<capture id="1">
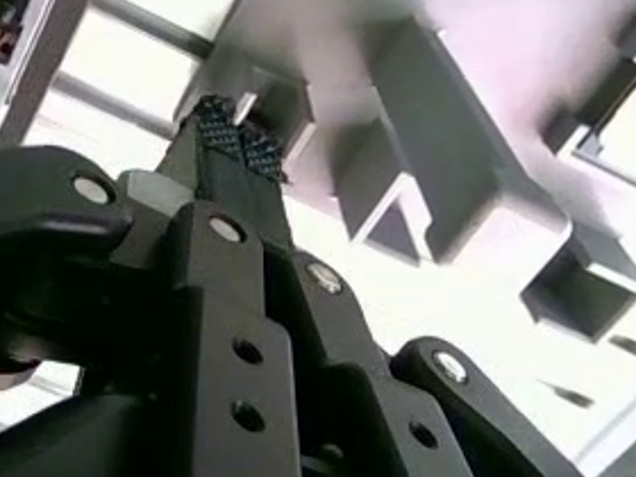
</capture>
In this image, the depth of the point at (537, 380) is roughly 0.490 meters.
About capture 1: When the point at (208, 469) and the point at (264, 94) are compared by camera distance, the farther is the point at (264, 94).
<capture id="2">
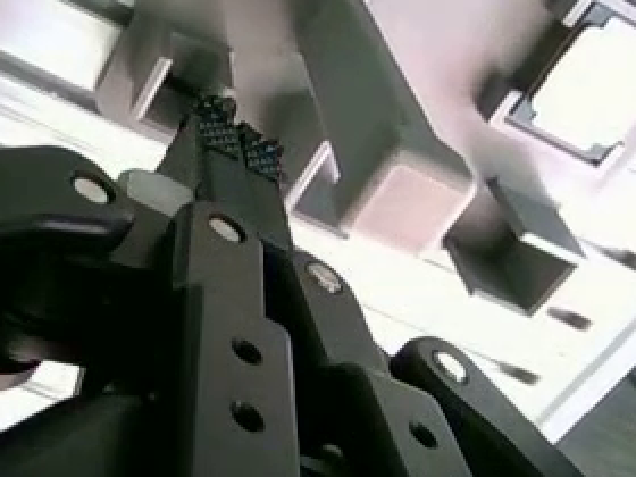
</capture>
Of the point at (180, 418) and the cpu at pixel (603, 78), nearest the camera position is the point at (180, 418).
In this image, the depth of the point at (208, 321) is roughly 0.095 meters.
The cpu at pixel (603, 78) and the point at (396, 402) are 0.300 meters apart.
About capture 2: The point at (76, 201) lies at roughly 0.106 meters from the camera.
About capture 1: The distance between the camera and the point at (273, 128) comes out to 0.366 meters.
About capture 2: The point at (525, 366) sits 0.484 meters from the camera.
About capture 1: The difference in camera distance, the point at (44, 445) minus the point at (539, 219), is -0.178 meters.
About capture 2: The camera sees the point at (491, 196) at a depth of 0.415 meters.
